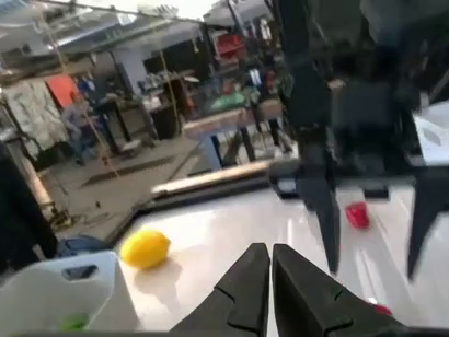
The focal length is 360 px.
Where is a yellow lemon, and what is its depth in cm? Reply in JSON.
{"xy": [146, 245], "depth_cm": 49.2}
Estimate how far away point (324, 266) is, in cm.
39.0
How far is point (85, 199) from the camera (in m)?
4.136
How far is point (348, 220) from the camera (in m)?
0.452
